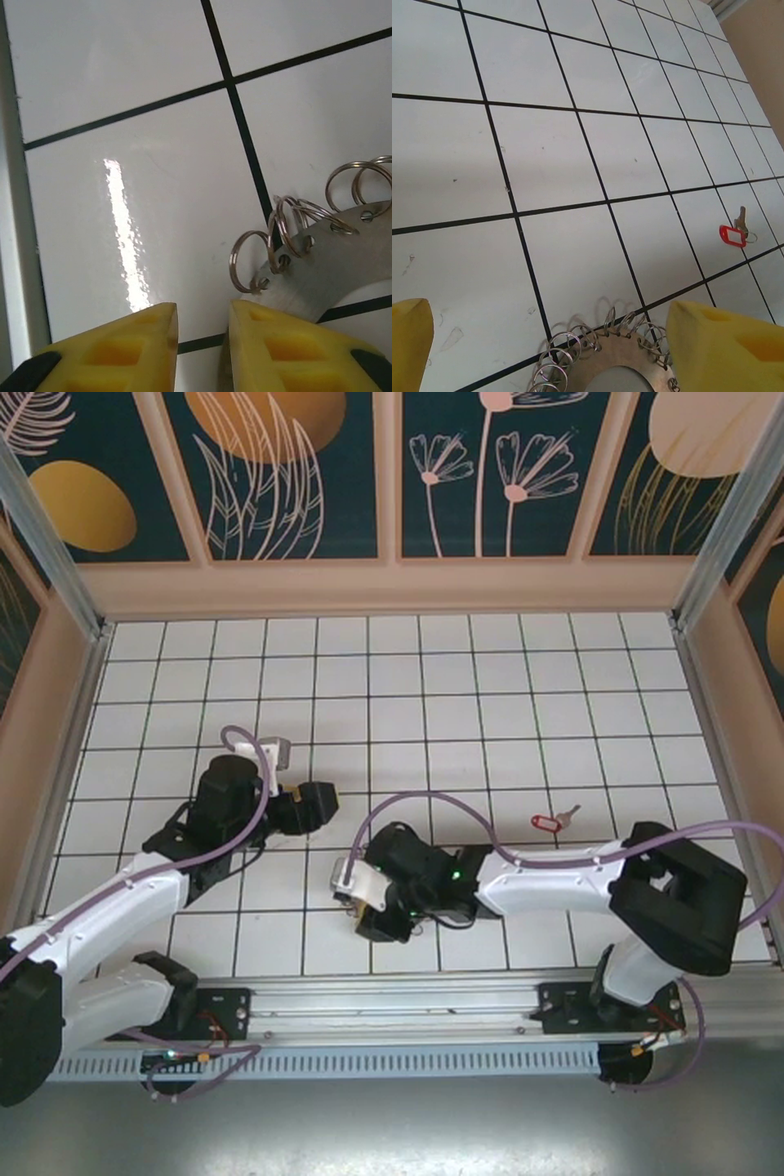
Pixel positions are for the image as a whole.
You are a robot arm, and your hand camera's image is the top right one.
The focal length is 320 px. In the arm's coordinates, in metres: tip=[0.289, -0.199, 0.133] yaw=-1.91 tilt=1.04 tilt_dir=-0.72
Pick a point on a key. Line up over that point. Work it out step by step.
Key: pixel (732, 235)
Spot straight below the gripper: (435, 337)
Gap right in the image: about 0.341 m
Gap up in the image: about 0.125 m
Image right, in the arm's axes = (cos(yaw), sin(yaw)) = (cos(-1.91), sin(-1.91)) = (-0.333, -0.943)
Image up, in the arm's axes = (-sin(yaw), cos(yaw)) = (0.943, -0.333)
Move = gap right * image right + gap up * image up = 0.341 * (-0.333, -0.943) + 0.125 * (0.943, -0.333) = (0.004, -0.363) m
Target = tip + move = (0.289, -0.199) + (0.004, -0.363) = (0.293, -0.562) m
Distance to move = sqrt(0.004^2 + (-0.363)^2) = 0.363 m
Lined up before the move (within 0.02 m)? 0.363 >= 0.02, so no
